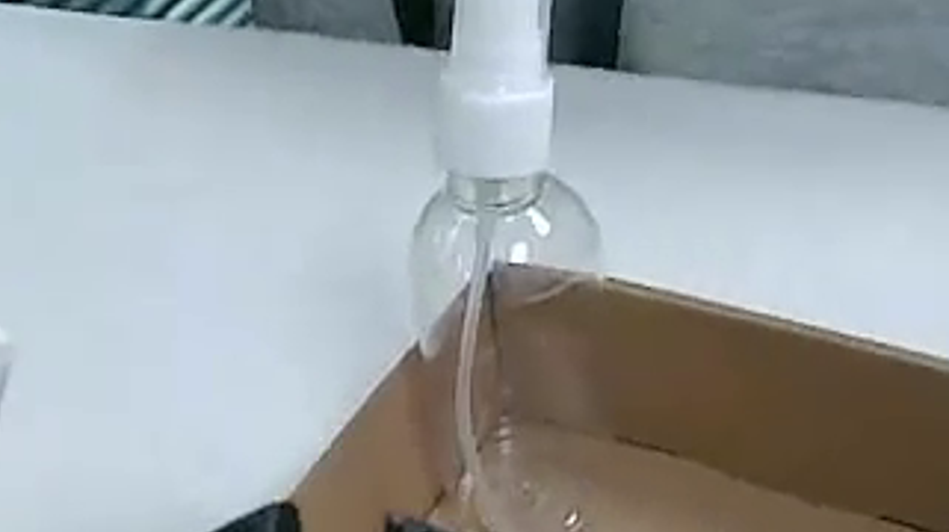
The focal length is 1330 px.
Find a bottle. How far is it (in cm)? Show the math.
Location: (507, 234)
Opposite edges: (412, 246), (598, 246)
Size in pixels = 598 - 412 = 186 px
Real size ~ 4.2 cm
Distance = focal length * real size / size in pixels = 1330 * 4.2 / 186 = 30.0 cm
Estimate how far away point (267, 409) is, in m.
0.390
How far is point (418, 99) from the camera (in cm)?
51.0
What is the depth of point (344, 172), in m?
0.478
